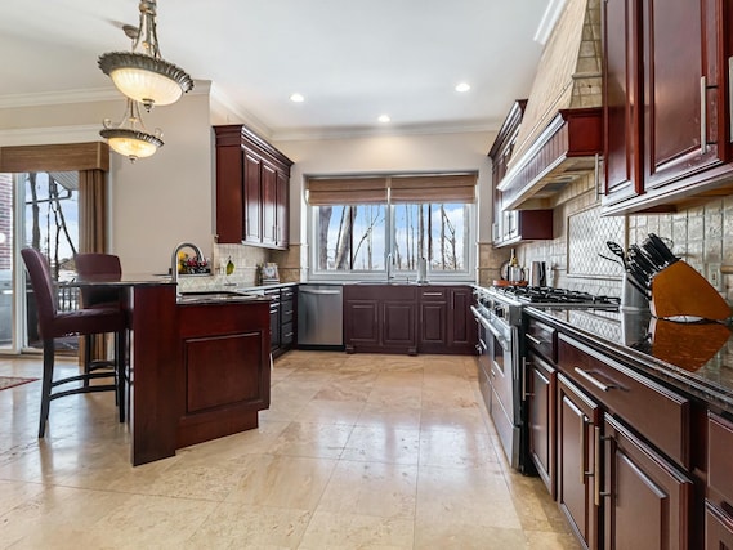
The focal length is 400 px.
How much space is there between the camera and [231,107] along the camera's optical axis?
449 cm

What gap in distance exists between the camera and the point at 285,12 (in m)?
2.91

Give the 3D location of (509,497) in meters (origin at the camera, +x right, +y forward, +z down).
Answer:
(0.68, 1.87, 1.06)

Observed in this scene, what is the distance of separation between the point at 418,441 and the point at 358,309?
2.62 m

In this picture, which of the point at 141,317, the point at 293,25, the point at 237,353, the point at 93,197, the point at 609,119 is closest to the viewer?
the point at 609,119

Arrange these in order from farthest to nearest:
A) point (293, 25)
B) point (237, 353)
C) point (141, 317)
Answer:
point (293, 25) > point (237, 353) > point (141, 317)

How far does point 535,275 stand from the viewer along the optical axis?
3.66 meters

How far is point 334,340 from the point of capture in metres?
5.06

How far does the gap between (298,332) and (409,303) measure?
151cm

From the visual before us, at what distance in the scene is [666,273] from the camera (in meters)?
1.48

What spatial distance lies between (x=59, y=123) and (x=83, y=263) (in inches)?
85.7

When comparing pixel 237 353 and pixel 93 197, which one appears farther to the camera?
pixel 93 197

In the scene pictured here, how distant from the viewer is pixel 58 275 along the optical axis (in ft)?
15.2

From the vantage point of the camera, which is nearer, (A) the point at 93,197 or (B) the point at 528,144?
(B) the point at 528,144

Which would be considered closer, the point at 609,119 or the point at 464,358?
the point at 609,119

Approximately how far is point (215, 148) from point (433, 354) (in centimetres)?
341

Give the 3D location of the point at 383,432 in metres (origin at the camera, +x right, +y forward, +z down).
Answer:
(0.11, 2.61, 1.04)

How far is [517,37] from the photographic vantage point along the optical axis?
3185 millimetres

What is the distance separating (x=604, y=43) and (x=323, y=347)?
4.19 metres

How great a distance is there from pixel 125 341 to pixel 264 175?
2.52 meters

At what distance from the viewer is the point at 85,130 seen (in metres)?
4.36

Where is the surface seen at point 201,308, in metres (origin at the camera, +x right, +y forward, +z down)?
(-0.99, 2.40, 0.20)

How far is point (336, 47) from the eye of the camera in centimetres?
335
